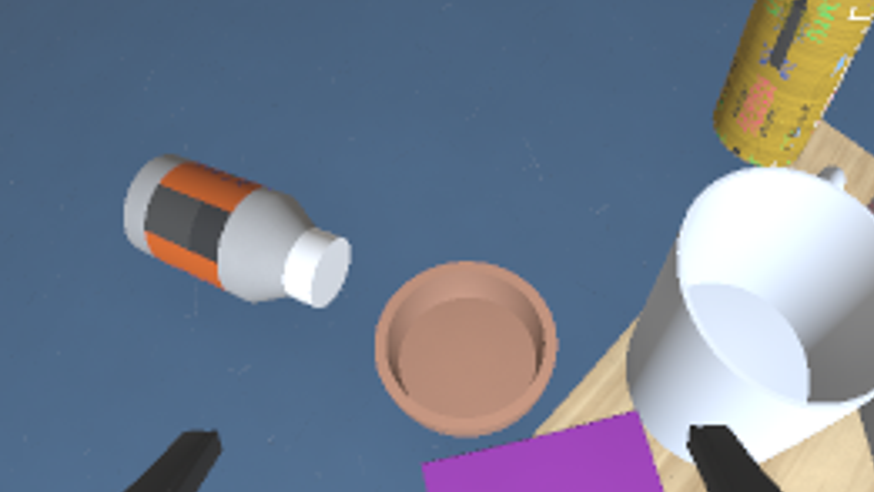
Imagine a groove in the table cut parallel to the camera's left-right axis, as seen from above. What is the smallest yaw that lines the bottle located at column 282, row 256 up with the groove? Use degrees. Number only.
25

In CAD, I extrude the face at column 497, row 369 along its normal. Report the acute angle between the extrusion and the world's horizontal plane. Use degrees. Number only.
90

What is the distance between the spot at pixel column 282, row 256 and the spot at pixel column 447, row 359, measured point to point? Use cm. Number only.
7.7

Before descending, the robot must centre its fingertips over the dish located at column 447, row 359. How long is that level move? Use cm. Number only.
6.4

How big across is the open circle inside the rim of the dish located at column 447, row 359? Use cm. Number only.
6.0

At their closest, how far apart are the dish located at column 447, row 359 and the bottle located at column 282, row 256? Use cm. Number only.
2.7

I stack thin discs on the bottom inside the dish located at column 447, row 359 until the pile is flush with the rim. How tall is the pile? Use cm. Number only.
1.9

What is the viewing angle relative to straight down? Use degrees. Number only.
32

